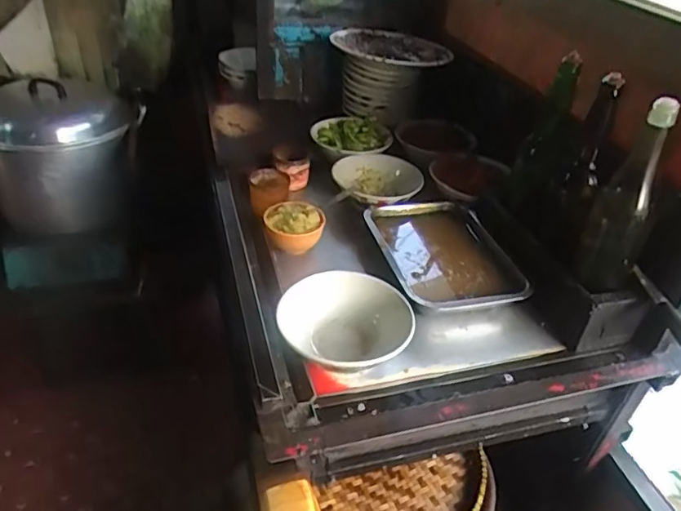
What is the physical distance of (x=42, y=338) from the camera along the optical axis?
1623 mm

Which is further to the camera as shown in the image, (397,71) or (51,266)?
(51,266)

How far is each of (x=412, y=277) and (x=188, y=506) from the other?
0.859 metres

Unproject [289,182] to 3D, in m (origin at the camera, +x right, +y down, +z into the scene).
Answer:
(-0.082, -0.118, 0.876)

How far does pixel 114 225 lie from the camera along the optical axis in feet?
4.650

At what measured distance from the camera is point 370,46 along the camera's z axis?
1.037 meters

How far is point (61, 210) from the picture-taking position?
136.8 cm

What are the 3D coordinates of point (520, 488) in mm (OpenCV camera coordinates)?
(321, 416, 971)

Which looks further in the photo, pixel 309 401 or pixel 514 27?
pixel 514 27

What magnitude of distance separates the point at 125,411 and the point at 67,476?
10.94 inches

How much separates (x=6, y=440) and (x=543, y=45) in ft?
5.150

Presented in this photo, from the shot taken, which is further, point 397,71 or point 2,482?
point 2,482

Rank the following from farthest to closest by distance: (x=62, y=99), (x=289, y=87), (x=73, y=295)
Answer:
(x=73, y=295), (x=62, y=99), (x=289, y=87)

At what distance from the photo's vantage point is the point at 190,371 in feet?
5.934

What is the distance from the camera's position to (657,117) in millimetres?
559

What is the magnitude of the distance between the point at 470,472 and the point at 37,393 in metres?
1.447

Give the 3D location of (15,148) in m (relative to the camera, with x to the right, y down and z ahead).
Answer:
(-0.711, -0.235, 1.192)

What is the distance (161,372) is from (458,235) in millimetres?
1296

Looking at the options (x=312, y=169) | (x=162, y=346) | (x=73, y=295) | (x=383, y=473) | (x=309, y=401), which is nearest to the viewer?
(x=309, y=401)

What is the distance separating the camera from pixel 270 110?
108.7cm

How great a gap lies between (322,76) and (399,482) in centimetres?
75.6

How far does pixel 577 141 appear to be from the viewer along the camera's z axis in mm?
680

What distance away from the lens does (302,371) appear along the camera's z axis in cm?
62.5
